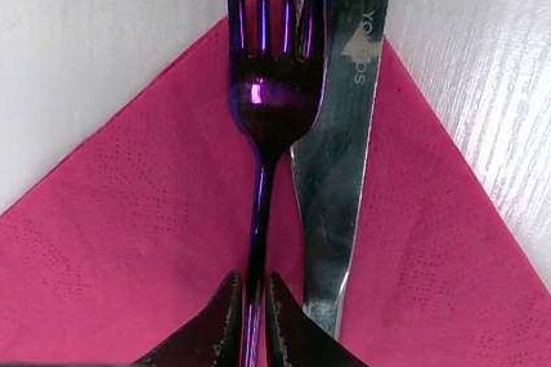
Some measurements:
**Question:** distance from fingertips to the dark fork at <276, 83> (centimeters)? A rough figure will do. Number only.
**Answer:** 6

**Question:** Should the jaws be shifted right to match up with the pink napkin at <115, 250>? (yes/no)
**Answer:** No

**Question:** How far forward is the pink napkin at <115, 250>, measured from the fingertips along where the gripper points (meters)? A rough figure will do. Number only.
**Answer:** 0.01

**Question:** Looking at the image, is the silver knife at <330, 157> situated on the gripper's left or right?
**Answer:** right

